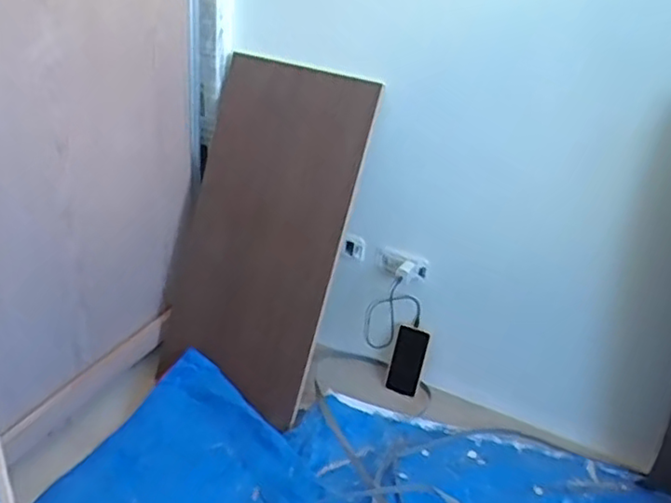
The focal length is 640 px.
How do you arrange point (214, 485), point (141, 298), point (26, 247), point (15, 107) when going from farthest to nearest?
1. point (141, 298)
2. point (214, 485)
3. point (26, 247)
4. point (15, 107)

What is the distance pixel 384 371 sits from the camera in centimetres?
147.7

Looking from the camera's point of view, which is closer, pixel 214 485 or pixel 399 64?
pixel 399 64

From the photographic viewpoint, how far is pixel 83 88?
1.043 meters

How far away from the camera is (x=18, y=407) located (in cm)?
114.9

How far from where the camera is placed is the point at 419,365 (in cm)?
145.0

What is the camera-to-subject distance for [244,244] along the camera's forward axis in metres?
1.405

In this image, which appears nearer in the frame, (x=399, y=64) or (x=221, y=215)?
(x=399, y=64)

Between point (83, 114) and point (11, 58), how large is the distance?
16.0 cm

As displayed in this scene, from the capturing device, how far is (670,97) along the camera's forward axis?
0.766 m

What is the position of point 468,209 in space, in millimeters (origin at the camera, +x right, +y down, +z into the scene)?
(247, -79, 1198)

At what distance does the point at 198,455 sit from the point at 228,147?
0.622 metres

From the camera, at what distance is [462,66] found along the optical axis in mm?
893

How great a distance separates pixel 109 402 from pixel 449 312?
73.3cm

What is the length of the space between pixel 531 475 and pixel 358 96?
0.801m

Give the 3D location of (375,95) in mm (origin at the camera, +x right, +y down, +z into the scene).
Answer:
(72, -284, 1170)

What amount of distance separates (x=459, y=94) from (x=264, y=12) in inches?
21.31

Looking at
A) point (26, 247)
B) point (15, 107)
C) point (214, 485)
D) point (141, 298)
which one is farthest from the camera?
point (141, 298)

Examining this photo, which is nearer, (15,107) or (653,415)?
(15,107)

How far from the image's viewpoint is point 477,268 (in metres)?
1.303

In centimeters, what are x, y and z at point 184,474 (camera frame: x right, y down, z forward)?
(-28.3, 42.0, 121.1)

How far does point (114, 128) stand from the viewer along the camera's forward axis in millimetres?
1139

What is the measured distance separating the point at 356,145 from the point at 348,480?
633 millimetres
